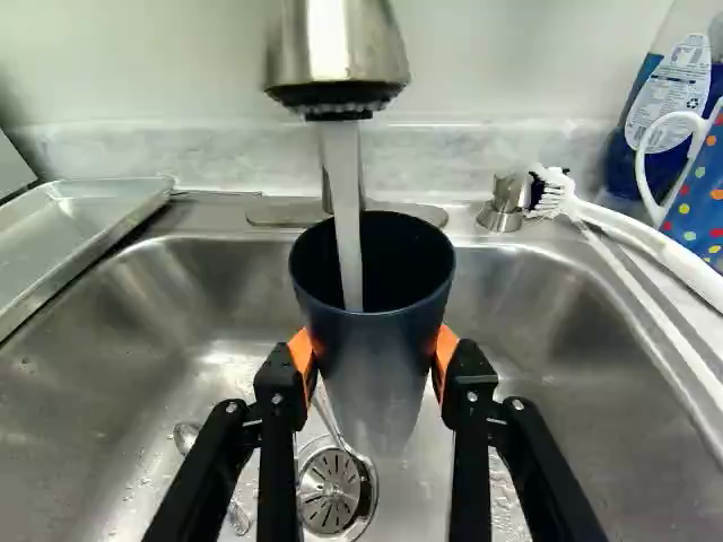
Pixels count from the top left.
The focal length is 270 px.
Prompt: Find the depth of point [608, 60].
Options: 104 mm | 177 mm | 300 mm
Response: 300 mm

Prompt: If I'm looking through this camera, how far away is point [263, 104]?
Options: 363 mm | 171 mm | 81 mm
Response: 363 mm

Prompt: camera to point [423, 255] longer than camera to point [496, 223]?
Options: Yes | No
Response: No

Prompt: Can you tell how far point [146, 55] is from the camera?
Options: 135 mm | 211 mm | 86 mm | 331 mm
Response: 331 mm

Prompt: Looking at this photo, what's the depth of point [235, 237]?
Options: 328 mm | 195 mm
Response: 328 mm

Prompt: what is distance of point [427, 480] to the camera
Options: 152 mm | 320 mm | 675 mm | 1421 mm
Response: 320 mm

